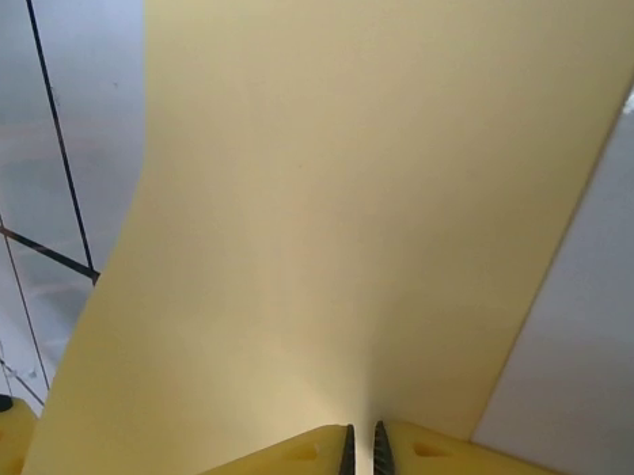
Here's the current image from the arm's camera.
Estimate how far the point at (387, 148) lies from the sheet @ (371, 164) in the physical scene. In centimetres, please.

about 0.4 centimeters

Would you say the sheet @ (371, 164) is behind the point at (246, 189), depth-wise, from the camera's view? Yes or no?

no

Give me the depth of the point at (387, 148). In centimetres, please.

about 7.5 centimeters

